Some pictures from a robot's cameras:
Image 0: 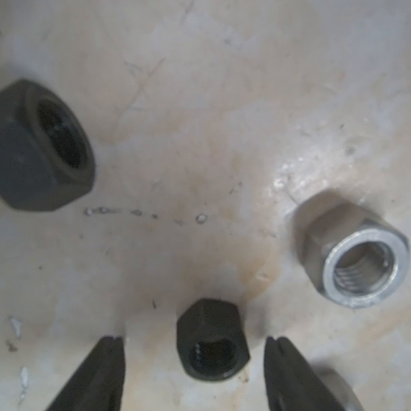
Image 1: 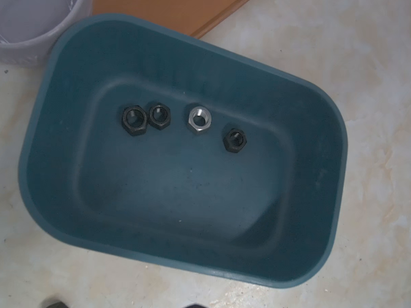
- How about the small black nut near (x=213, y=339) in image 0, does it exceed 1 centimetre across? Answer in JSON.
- {"answer": true}
